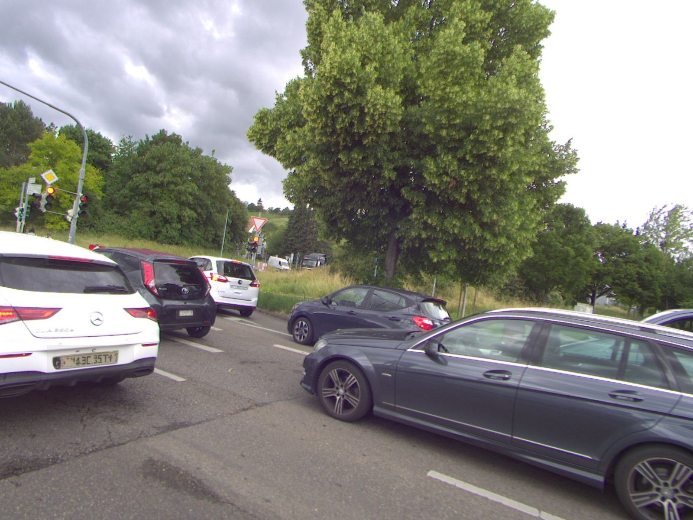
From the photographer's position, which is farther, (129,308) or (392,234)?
(392,234)

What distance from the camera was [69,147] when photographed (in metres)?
51.1

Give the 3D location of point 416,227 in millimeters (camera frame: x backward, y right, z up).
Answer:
(-11285, 1810, 820)

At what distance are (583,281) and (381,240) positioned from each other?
1127 inches

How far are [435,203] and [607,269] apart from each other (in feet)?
129

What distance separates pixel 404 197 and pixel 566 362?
7.83 meters

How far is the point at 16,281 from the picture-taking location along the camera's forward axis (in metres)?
3.06

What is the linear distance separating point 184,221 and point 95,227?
1138 cm

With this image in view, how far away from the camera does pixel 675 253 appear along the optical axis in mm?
49814

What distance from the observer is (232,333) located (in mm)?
8994

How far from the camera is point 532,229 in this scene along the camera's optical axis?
11779 millimetres

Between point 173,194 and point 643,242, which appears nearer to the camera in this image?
point 643,242

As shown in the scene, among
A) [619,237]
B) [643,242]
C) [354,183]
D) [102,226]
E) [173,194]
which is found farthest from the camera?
[173,194]

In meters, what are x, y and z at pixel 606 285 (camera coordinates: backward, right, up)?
(-43.62, 25.56, -2.47)

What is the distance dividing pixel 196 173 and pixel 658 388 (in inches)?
2518

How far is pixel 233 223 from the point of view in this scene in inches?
2961

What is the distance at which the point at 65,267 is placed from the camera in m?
3.54

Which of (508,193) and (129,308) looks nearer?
(129,308)

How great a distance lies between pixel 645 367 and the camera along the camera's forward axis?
4.48 m

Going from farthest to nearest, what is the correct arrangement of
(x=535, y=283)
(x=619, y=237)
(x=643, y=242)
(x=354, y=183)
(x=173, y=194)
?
(x=173, y=194)
(x=643, y=242)
(x=619, y=237)
(x=535, y=283)
(x=354, y=183)

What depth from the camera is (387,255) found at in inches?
562

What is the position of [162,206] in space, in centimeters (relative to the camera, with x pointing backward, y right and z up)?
(-5795, -2542, 713)

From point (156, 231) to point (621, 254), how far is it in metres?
57.7
